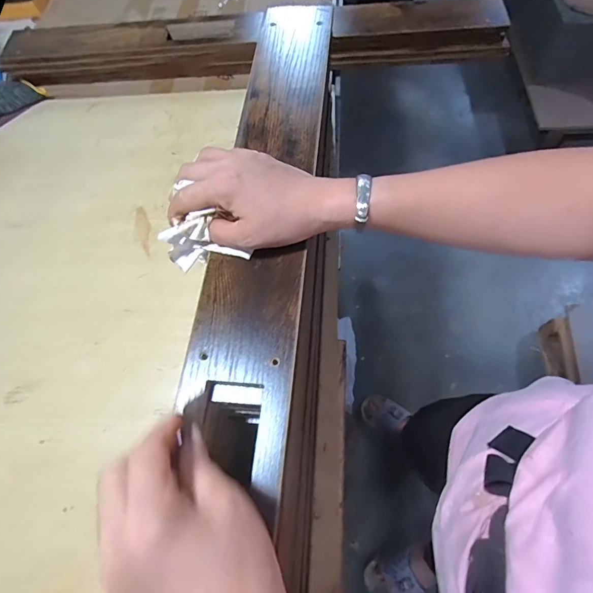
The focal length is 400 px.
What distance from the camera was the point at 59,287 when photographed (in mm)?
567

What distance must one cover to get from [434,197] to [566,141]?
5.450 feet

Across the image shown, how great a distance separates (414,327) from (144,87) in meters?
0.988

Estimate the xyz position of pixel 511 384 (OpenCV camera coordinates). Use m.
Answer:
(0.695, 0.285, 1.266)

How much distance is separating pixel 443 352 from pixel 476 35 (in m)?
0.905

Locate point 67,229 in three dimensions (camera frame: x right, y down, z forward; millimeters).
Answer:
(-348, -102, 611)

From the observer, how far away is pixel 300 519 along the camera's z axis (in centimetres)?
38.9

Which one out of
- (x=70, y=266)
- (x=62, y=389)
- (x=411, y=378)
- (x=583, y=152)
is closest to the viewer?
(x=583, y=152)

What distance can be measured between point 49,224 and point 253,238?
46.3cm

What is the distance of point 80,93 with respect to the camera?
2.441ft

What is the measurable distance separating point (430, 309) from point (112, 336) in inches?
39.03

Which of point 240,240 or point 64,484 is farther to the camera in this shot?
point 64,484

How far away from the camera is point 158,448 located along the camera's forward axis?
22.1 cm

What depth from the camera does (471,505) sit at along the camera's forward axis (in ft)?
1.161

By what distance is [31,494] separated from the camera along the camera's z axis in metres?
0.458

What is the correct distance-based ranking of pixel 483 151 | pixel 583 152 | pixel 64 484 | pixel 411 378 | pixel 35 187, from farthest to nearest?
pixel 483 151 > pixel 411 378 > pixel 35 187 > pixel 64 484 > pixel 583 152

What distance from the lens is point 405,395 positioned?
127.1cm

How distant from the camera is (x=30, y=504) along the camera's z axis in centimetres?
45.4

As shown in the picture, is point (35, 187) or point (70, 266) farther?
point (35, 187)

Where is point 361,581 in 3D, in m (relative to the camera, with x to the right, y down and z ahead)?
(0.177, 0.772, 1.086)

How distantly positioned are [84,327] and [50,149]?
0.359m

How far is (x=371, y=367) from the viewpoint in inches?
50.75

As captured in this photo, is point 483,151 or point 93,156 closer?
point 93,156
